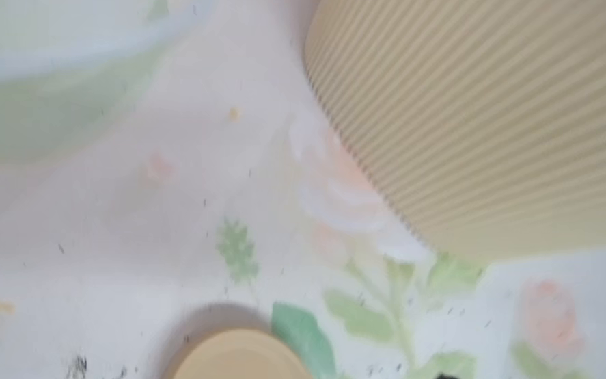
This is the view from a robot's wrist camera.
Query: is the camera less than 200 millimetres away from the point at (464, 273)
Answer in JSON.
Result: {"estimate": false}
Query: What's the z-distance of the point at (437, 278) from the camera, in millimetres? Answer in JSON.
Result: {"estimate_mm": 304}
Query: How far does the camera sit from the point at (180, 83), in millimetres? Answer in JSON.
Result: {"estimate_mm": 285}
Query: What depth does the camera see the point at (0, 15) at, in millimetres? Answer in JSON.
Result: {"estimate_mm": 256}
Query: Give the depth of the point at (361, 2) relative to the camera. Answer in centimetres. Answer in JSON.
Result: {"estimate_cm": 24.3}
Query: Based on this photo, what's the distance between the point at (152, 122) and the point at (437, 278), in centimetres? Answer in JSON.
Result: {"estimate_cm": 19.4}
